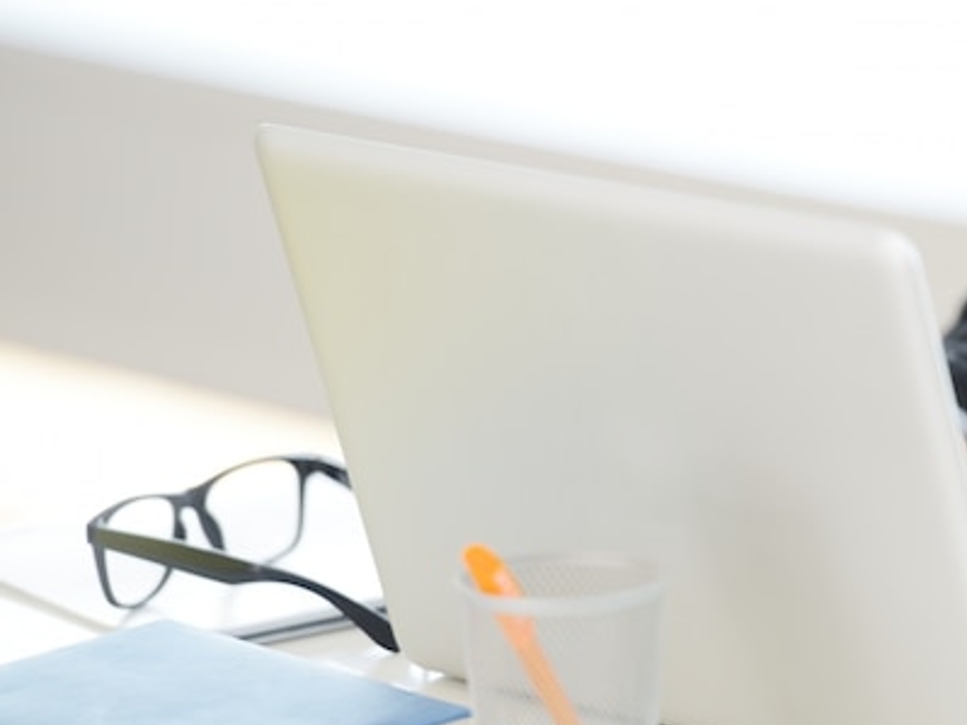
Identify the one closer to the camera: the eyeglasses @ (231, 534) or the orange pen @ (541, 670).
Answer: orange pen
